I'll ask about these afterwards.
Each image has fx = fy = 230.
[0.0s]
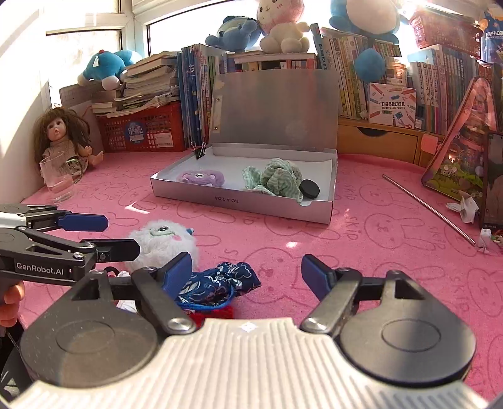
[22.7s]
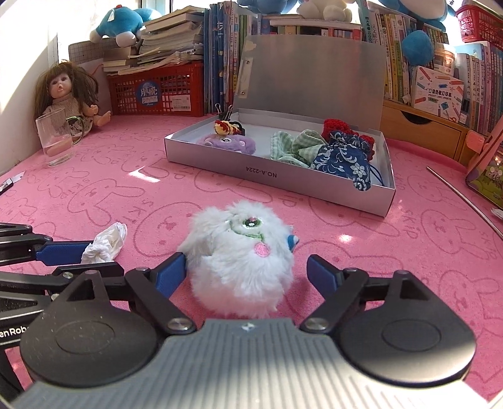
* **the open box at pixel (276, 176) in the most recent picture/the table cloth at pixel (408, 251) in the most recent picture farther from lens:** The open box
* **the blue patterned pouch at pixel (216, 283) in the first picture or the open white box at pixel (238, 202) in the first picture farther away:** The open white box
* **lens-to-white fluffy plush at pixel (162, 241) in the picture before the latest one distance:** 21.9 cm
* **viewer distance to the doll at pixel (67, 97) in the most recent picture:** 42.5 cm
